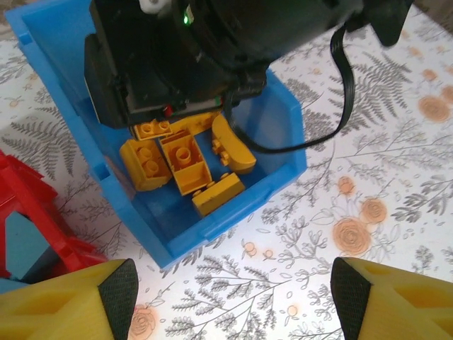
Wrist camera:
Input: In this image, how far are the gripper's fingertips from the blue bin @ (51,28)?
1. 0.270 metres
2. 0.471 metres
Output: 1
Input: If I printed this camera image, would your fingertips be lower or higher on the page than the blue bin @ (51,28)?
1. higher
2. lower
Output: 2
